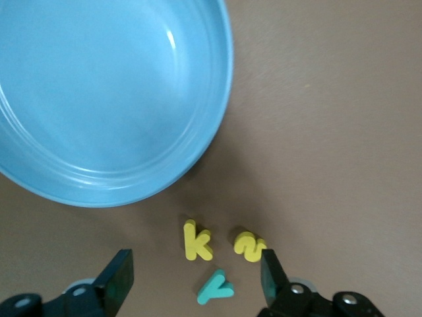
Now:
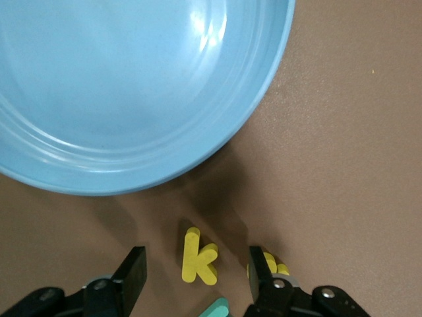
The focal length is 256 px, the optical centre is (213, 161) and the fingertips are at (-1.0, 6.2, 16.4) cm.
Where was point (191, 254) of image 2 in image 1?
[190, 239]
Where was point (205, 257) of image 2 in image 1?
[201, 240]
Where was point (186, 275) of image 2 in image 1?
[189, 255]
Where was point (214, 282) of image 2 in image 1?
[211, 258]
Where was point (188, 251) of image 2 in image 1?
[187, 237]
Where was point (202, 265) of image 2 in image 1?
[200, 246]
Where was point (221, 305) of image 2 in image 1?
[218, 274]
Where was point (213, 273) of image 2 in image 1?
[209, 251]
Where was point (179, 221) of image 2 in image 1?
[179, 215]
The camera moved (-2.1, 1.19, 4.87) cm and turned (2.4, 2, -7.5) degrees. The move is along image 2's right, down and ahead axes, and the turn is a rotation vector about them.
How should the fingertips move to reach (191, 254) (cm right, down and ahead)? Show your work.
Match in image 1: (190, 239)
Lens distortion: small
Corrected for the turn = (190, 239) rotated by (-2.4, -2, 7.5) degrees = (170, 247)
Disparity in x = 170 − 191 = -21 px
Pixels from centre = 170 − 213 = -43 px
Depth = (focal length × move right − pixels from centre × move ahead) / disparity = (256 × (-2.1) − (-43) × 4.87) / (-21) = (-537.6 − (-209.41)) / (-21) = -328.19 / (-21) = 15.6 cm
Right of the camera = (x − centre x) × depth / focal length = (191 − 213) × 15.6 / 256 = -1.3 cm
Down from the camera = (y − centre y) × depth / focal length = (254 − 161) × 15.6 / 256 = 5.7 cm
From the fingertips = (right, down, depth) − fingertips = (-1.3, 5.7, 15.6) − (-1.0, 6.2, 16.4) = (-0.3, -0.5, -0.8) cm
Between the fingers? yes
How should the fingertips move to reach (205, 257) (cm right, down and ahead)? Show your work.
Match in image 1: (201, 240)
Lens distortion: small
Corrected for the turn = (201, 240) rotated by (-2.4, -2, 7.5) degrees = (181, 249)
Disparity in x = 181 − 205 = -24 px
Pixels from centre = 181 − 213 = -32 px
Depth = (focal length × move right − pixels from centre × move ahead) / disparity = (256 × (-2.1) − (-32) × 4.87) / (-24) = (-537.6 − (-155.84)) / (-24) = -381.76 / (-24) = 15.9 cm
Right of the camera = (x − centre x) × depth / focal length = (205 − 213) × 15.9 / 256 = -0.5 cm
Down from the camera = (y − centre y) × depth / focal length = (257 − 161) × 15.9 / 256 = 6.0 cm
From the fingertips = (right, down, depth) − fingertips = (-0.5, 6.0, 15.9) − (-1.0, 6.2, 16.4) = (0.5, -0.2, -0.5) cm
Between the fingers? yes
